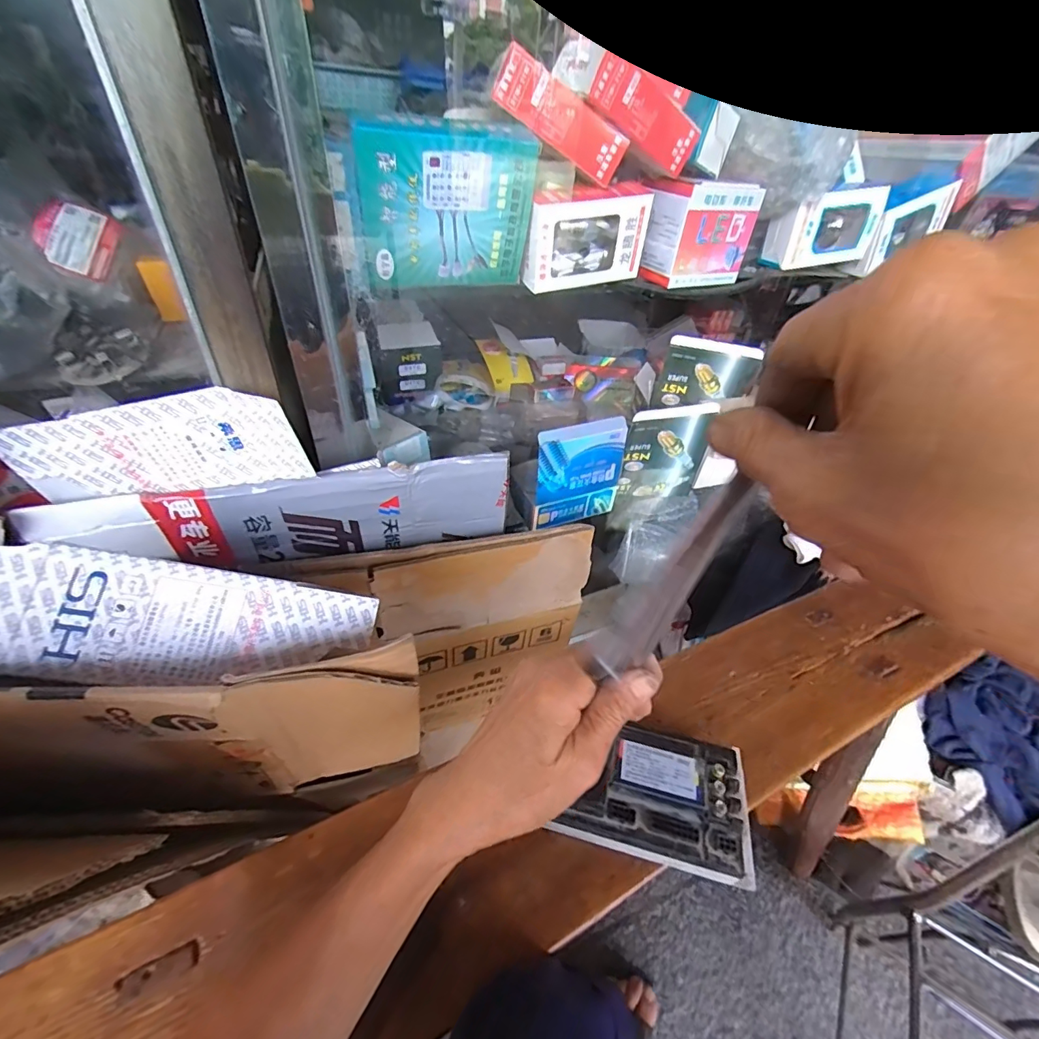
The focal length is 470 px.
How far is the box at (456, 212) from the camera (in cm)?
37.2
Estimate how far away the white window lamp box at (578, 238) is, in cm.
42.0
